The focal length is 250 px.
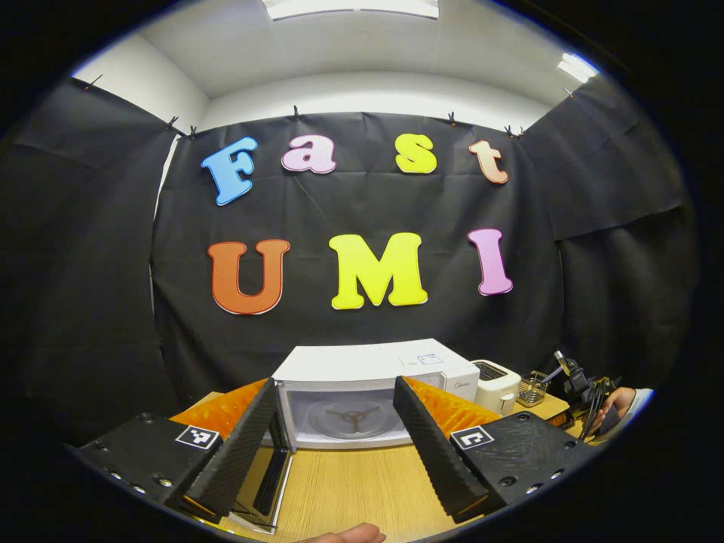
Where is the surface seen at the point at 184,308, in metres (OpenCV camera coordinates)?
(-0.634, 0.153, 0.686)

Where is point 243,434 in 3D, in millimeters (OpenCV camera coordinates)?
(-50, 83, 74)

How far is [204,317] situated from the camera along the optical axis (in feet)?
2.33

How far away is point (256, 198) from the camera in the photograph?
819 mm

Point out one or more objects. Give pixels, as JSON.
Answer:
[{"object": "white ceiling", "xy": [352, 53]}]

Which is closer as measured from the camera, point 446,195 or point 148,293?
point 148,293

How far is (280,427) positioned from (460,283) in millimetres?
746

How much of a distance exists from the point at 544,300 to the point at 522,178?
2.107 feet

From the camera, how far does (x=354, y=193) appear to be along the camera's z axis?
2.856 ft

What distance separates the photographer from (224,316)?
2.393 feet

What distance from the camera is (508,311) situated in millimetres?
829

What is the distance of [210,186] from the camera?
0.79 m

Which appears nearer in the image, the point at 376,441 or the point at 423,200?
the point at 376,441

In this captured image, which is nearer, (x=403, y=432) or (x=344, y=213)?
(x=403, y=432)

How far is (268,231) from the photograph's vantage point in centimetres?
81.3

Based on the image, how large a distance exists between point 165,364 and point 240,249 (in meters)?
0.61

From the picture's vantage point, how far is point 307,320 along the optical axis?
776mm

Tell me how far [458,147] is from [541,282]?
781 mm
